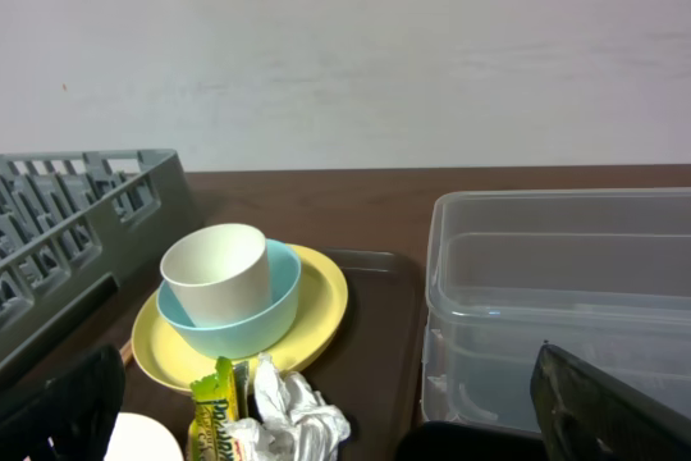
Dragging the light blue bowl near (239, 339) to the right in the image: toward the centre or away from the centre?
toward the centre
Would a gripper starting at the right edge of the image have less or more risk of hitting the white cup than one at the left edge?
less
